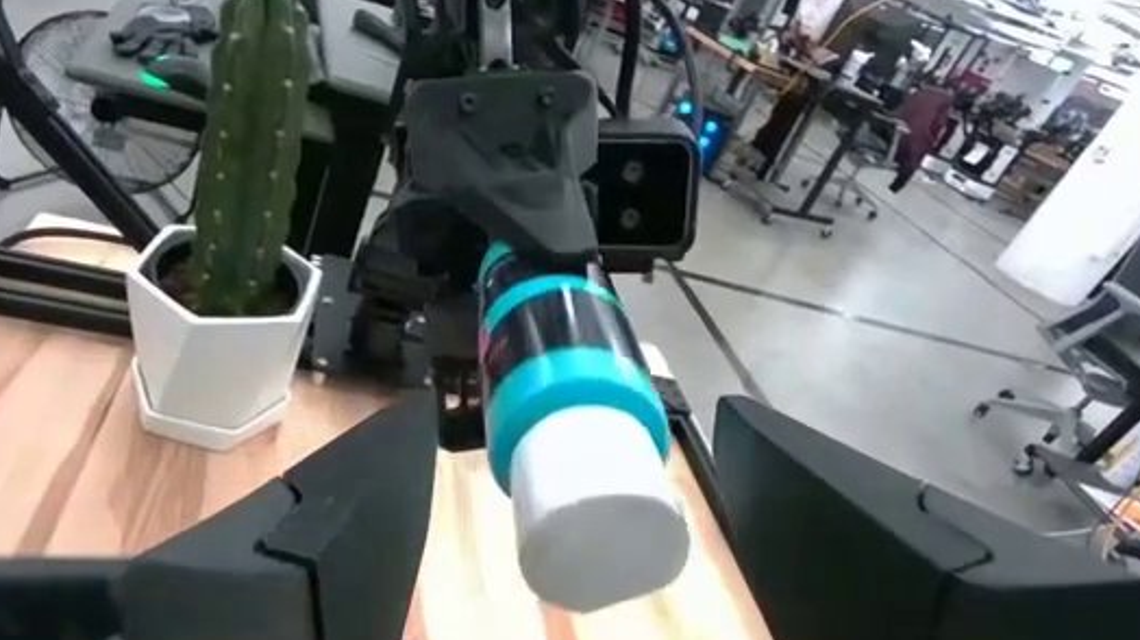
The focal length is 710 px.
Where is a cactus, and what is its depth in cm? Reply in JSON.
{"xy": [253, 140], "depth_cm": 47.4}
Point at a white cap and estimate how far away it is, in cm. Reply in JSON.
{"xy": [601, 521], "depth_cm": 10.7}
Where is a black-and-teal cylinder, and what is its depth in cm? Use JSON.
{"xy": [562, 360], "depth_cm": 13.2}
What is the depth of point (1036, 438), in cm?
346.6
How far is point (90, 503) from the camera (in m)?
0.500
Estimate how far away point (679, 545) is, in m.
0.110
